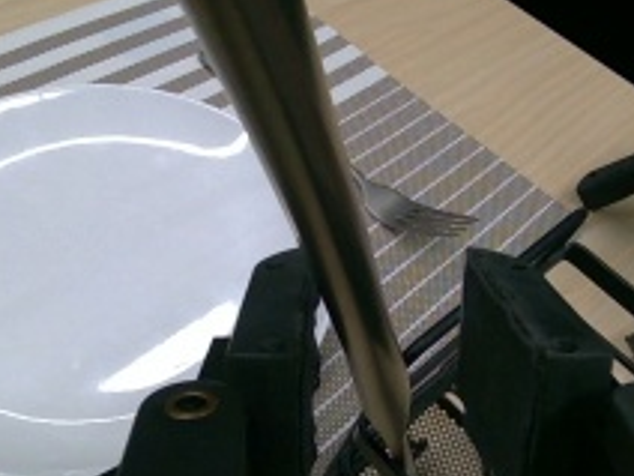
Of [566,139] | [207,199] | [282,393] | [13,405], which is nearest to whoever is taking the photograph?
[282,393]

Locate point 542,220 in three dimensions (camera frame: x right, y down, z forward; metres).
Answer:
(0.123, -0.010, 0.351)

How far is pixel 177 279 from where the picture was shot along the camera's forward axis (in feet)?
0.933

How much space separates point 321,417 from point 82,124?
18.4cm

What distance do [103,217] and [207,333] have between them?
77 millimetres

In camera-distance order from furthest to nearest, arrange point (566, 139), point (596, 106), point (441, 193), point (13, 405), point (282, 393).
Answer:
point (596, 106) → point (566, 139) → point (441, 193) → point (13, 405) → point (282, 393)

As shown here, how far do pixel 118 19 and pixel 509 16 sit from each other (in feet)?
0.884

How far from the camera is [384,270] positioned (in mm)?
312

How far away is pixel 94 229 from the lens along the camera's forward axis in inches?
11.57

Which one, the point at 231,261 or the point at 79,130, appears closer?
the point at 231,261

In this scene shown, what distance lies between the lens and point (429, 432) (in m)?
0.264

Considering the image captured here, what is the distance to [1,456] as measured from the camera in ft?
0.717

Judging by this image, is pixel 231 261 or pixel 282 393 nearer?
pixel 282 393

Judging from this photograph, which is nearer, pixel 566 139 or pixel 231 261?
pixel 231 261

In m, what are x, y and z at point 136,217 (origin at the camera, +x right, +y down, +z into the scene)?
(-0.083, -0.009, 0.301)

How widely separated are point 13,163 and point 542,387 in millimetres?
293

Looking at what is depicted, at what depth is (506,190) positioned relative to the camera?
1.183ft

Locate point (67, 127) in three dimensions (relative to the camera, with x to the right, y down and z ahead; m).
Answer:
(-0.121, -0.053, 0.321)

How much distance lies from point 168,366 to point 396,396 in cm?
18.6

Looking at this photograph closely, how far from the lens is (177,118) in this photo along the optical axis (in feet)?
1.088

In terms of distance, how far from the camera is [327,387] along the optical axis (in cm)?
26.8

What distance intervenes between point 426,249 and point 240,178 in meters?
0.098

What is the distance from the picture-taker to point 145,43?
1.269 feet
